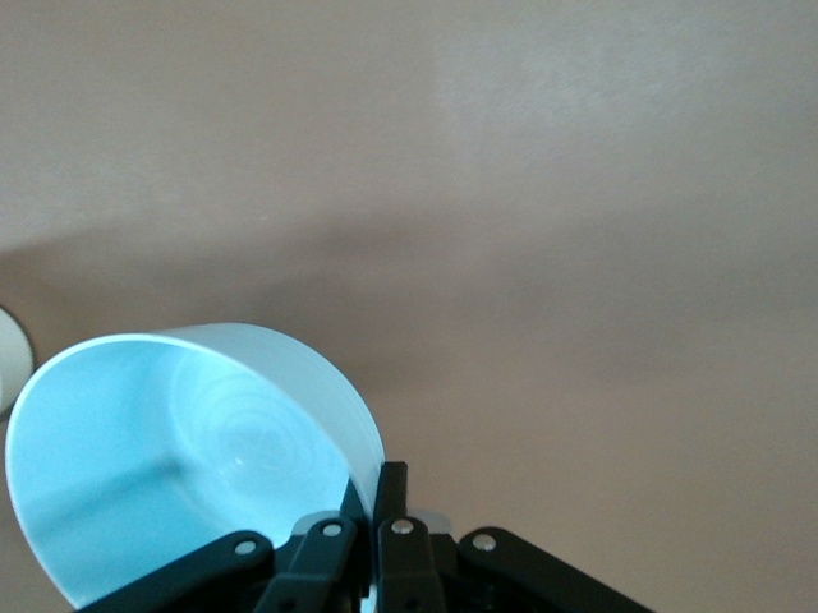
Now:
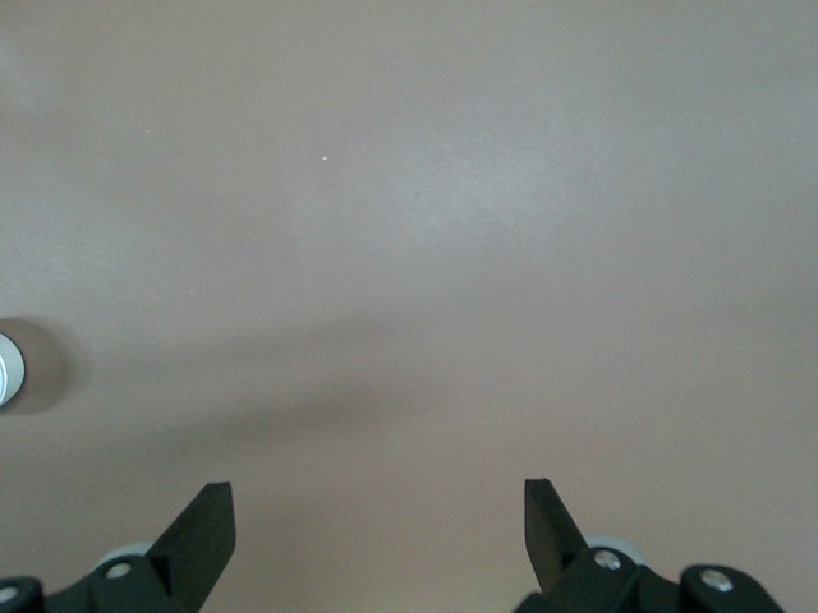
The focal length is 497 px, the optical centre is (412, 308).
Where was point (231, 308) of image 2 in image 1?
[326, 255]
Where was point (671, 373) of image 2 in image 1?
out of view
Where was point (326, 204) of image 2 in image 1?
[494, 52]
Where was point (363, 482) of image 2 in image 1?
[543, 526]
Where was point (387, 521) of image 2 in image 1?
hidden
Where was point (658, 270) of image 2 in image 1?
out of view
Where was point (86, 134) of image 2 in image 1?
out of view
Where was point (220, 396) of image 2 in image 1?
hidden
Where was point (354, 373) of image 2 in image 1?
[536, 361]
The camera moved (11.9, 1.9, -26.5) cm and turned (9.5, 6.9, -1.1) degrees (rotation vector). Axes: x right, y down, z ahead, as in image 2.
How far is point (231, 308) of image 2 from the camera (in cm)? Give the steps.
Match in image 1: (326, 255)
Lens distortion: small
Without the rotation = (326, 255) rotated by (-9.5, -6.9, 1.1) degrees = (263, 335)
Shift in x = 263 − 231 = 32 px
Pixels from centre = 263 − 412 = -149 px
Depth = (focal length × move right − pixels from centre × move ahead) / shift = (497 × 11.9 − (-149) × (-26.5)) / 32 = (5914.3 − 3948.5) / 32 = 1965.8 / 32 = 61.4 cm
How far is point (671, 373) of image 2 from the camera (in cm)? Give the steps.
Match in image 1: out of view, so can't triangulate
Depth by eye ≈ 63.7 cm
